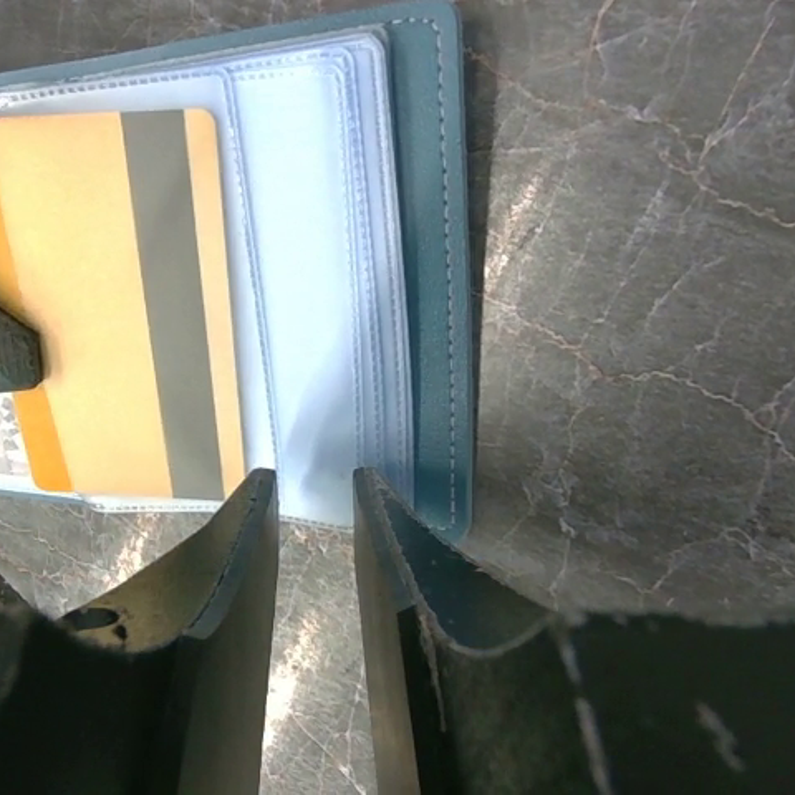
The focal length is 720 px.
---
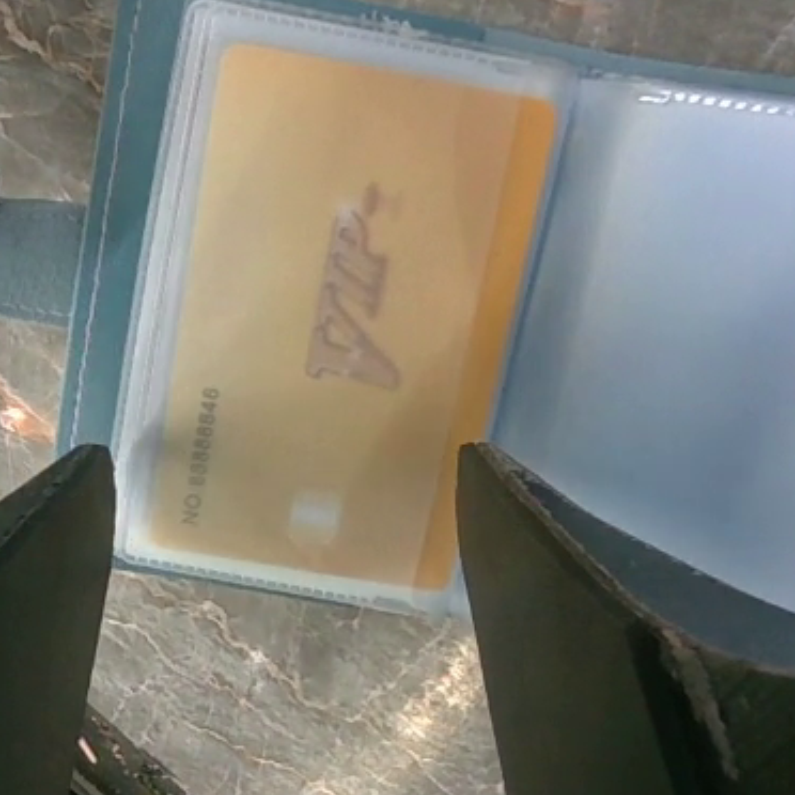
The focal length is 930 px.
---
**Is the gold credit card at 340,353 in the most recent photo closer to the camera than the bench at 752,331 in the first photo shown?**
No.

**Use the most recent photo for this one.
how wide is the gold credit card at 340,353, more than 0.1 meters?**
No.

